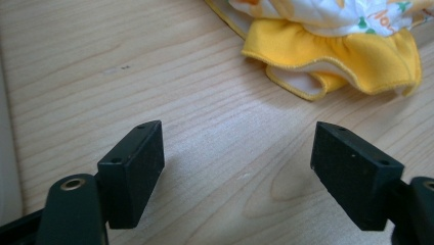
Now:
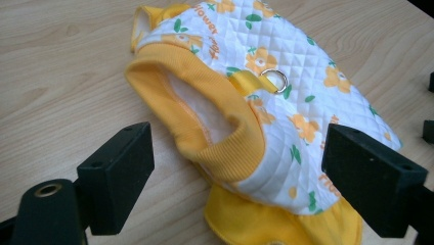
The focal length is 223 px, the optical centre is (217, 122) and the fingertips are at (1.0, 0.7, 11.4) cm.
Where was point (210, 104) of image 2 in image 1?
out of view
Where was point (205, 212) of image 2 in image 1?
[242, 50]
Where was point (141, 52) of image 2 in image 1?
out of view
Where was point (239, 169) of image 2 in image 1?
out of view
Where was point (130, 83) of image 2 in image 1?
out of view
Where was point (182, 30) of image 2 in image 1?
out of view
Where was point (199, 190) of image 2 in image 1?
[236, 44]
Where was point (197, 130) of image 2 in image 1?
out of view
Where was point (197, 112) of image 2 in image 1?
out of view
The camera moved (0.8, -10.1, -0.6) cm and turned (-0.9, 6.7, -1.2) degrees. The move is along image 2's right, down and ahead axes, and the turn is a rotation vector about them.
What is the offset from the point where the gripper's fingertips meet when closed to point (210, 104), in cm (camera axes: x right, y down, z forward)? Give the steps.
Match in image 1: out of view, so can't triangulate
Estimated depth ≈ 13.7 cm
Right of the camera = (x − centre x) × depth ÷ focal length = (210 − 217) × 13.7 ÷ 223 = -0.4 cm
Down from the camera = (y − centre y) × depth ÷ focal length = (104 − 122) × 13.7 ÷ 223 = -1.1 cm
Offset = (right, down, depth) − fingertips = (-0.4, -1.1, 13.7) − (1.0, 0.7, 11.4) = (-1.4, -1.8, 2.3) cm
Would the fingertips close on that exact spot? no
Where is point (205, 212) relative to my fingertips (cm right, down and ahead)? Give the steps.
Match in image 1: (242, 50)
Lens distortion: small
With the camera's turn undone = (242, 50) rotated by (0.9, -6.7, 1.2) degrees = (217, 47)
Disparity in y = 47 − 212 = -165 px
Pixels from centre = 47 − 122 = -75 px
Depth = (focal length × move down − pixels from centre × move ahead) ÷ disparity = (223 × (-10.1) − (-75) × (-0.6)) ÷ (-165) = (-2252.3 − 45) ÷ (-165) = -2297.3 ÷ (-165) = 13.9 cm
Right of the camera = (x − centre x) × depth ÷ focal length = (205 − 217) × 13.9 ÷ 223 = -0.7 cm
Down from the camera = (y − centre y) × depth ÷ focal length = (212 − 122) × 13.9 ÷ 223 = 5.6 cm
Offset = (right, down, depth) − fingertips = (-0.7, 5.6, 13.9) − (1.0, 0.7, 11.4) = (-1.7, 4.9, 2.5) cm
Would the fingertips close on that exact spot? no
